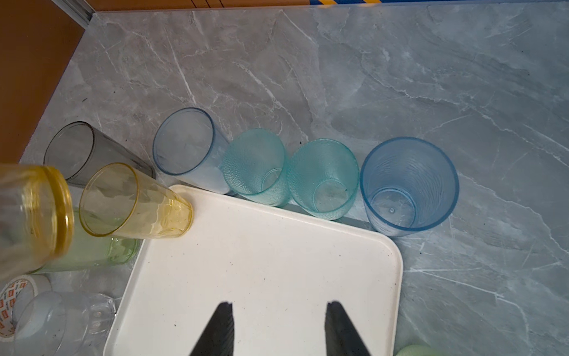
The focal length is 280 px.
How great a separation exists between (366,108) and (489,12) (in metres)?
0.242

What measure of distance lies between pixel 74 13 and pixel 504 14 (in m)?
0.950

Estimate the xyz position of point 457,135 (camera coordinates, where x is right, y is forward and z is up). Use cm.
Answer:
(24.3, 38.9, 5.8)

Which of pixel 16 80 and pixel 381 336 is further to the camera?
pixel 16 80

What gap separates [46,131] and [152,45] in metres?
0.292

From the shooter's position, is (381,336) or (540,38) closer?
(381,336)

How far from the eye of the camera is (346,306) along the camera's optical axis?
36.5 cm

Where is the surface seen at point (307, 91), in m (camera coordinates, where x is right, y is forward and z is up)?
(0.039, 0.468, 0.141)

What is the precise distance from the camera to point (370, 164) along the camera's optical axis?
27.2 cm

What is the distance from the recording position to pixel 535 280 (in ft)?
1.070

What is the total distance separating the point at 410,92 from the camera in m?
0.422

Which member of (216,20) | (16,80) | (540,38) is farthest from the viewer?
(16,80)

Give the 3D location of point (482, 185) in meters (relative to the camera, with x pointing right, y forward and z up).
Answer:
(0.258, 0.365, -0.007)

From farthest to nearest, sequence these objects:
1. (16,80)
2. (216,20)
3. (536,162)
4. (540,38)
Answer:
1. (16,80)
2. (216,20)
3. (540,38)
4. (536,162)

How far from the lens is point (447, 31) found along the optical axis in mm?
433

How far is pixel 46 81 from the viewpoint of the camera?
2.226 feet

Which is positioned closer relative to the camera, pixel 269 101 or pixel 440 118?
pixel 440 118

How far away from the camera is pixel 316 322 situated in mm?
369

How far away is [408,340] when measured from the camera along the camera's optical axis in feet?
1.121

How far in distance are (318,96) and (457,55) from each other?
220mm

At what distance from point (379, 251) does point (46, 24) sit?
2.890 feet

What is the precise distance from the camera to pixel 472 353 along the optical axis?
1.064 ft

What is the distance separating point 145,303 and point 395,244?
37.1 centimetres
